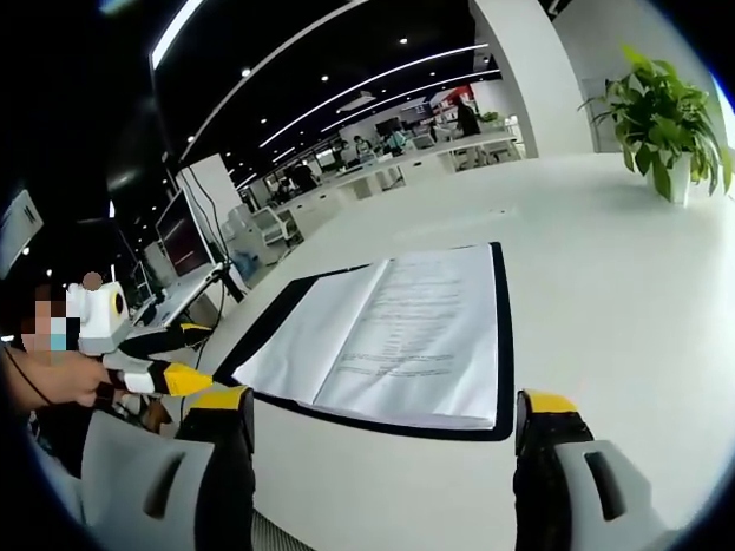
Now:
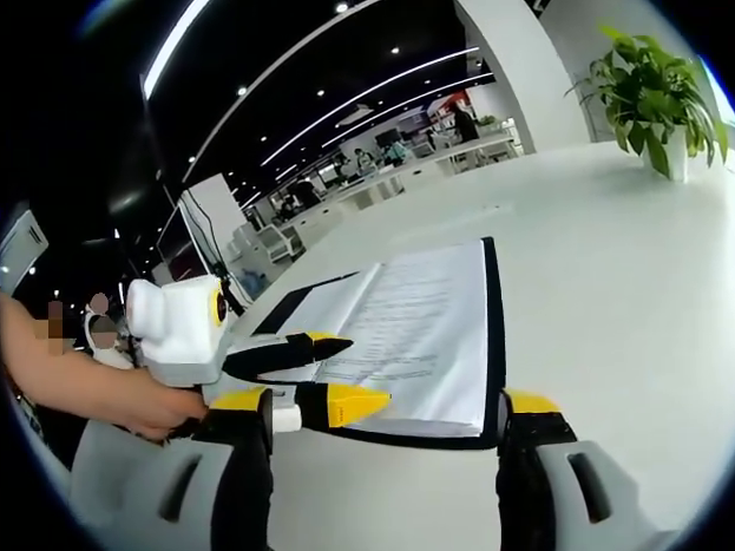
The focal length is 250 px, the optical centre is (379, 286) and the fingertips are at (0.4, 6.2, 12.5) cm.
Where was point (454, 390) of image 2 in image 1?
[470, 388]
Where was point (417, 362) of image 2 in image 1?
[434, 361]
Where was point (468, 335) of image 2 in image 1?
[482, 337]
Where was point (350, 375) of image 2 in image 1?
[369, 371]
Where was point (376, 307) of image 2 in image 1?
[390, 304]
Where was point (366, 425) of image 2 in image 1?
[387, 418]
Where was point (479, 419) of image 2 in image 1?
[493, 414]
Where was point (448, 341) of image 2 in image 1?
[464, 342]
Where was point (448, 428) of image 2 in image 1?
[466, 422]
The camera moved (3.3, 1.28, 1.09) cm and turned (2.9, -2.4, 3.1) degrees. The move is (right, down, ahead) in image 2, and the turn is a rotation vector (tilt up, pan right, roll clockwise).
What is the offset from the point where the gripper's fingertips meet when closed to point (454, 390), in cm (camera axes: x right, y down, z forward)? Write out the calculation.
In image 1: (470, 388)
Lens distortion: too large to triangulate
Depth ≈ 16.6 cm
Right of the camera ≈ 5.5 cm
Down from the camera ≈ 7.6 cm
Offset = (right, down, depth) − fingertips = (5.5, 7.6, 16.6) − (0.4, 6.2, 12.5) = (5.1, 1.4, 4.1) cm
Is that point where the fingertips would close? no
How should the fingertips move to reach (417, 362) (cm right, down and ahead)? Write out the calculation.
In image 1: (434, 361)
Lens distortion: small
Corrected for the turn = (434, 361) rotated by (-2.9, 2.4, -3.1) degrees = (451, 372)
Parallax in x = 451 − 417 = 34 px
Pixels from centre = 451 − 379 = 72 px
Depth = (focal length × move right − pixels from centre × move ahead) ÷ parallax = (250 × 3.3 − 72 × 1.09) ÷ 34 = (825 − 78.48) ÷ 34 = 746.52 ÷ 34 = 22.0 cm
Right of the camera ≈ 3.4 cm
Down from the camera ≈ 7.0 cm
Offset = (right, down, depth) − fingertips = (3.4, 7.0, 22.0) − (0.4, 6.2, 12.5) = (3.0, 0.8, 9.5) cm
Is that point where the fingertips would close? no
